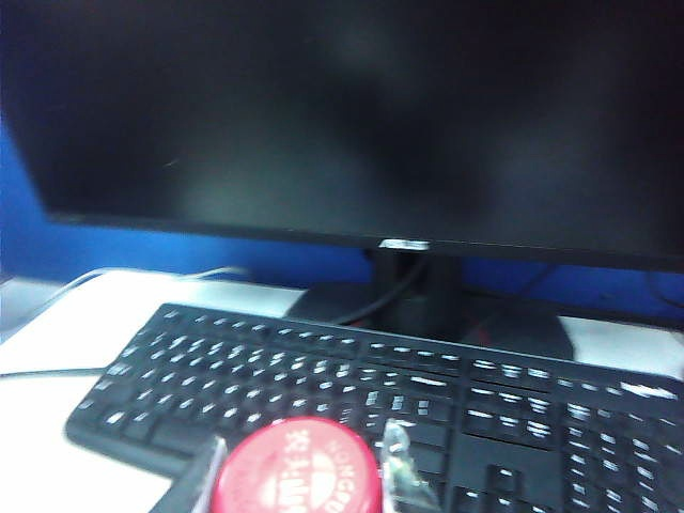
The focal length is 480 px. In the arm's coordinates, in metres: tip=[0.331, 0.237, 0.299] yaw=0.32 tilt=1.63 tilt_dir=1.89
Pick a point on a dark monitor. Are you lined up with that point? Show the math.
Dark monitor: pixel (342, 119)
Where the gripper would land if lowered straight down: (302, 444)
Gap right in the picture ~ 0.002 m
Gap up in the picture ~ 0.234 m
Picture right, in the arm's axes = (cos(yaw), sin(yaw)) = (cos(0.32), sin(0.32)) = (0.949, 0.315)
Picture up, in the arm's axes = (-sin(yaw), cos(yaw)) = (-0.315, 0.949)
Move = gap right * picture right + gap up * picture up = 0.002 * (0.949, 0.315) + 0.234 * (-0.315, 0.949) = (-0.072, 0.223) m
Target = tip + move = (0.331, 0.237) + (-0.072, 0.223) = (0.259, 0.460) m
Distance to move = sqrt((-0.072)**2 + 0.223**2) = 0.234 m
Lined up (within 0.02 m)? 0.234 >= 0.02, so no
